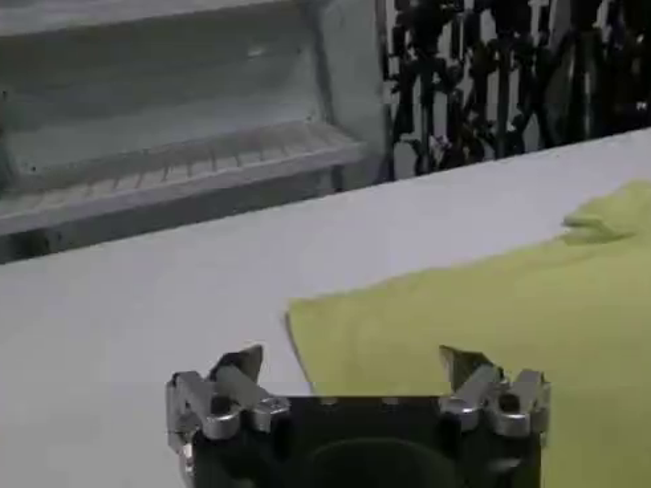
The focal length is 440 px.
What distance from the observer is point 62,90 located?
3.787 feet

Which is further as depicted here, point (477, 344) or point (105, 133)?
point (105, 133)

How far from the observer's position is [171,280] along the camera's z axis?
1.416 ft

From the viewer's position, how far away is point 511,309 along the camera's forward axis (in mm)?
324

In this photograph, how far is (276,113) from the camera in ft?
4.35

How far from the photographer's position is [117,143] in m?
1.24

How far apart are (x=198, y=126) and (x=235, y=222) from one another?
0.84m

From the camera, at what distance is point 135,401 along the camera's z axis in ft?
0.94

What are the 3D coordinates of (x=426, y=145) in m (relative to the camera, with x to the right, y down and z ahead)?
(0.275, -0.269, 1.199)

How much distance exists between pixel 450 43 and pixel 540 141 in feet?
1.93

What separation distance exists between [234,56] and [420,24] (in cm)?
51.6

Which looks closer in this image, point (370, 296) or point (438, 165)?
point (370, 296)

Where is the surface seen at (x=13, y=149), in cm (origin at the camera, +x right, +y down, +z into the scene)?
(-84.1, -25.5, 117.2)

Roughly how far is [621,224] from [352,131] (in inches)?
31.42

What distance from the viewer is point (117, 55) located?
1158 millimetres

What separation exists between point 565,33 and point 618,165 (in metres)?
1.01

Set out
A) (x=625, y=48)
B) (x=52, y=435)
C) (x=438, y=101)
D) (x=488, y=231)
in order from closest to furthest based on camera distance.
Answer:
(x=52, y=435) < (x=488, y=231) < (x=438, y=101) < (x=625, y=48)

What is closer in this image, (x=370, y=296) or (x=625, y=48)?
(x=370, y=296)

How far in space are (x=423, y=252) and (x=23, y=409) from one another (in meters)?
0.34

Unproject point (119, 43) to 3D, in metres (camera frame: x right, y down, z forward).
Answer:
(-0.542, -0.529, 1.151)

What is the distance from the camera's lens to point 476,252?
0.41 metres

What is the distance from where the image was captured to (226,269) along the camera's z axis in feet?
1.44

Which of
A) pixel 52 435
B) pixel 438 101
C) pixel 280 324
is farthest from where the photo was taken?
pixel 438 101
